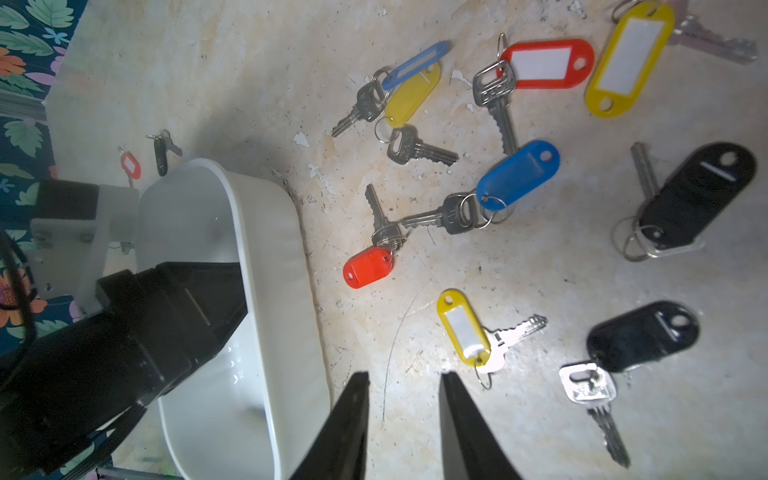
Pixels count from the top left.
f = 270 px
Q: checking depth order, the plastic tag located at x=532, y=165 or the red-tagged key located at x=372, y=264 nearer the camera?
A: plastic tag
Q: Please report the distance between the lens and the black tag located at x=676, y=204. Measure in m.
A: 0.128
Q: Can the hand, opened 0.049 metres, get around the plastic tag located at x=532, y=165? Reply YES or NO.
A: YES
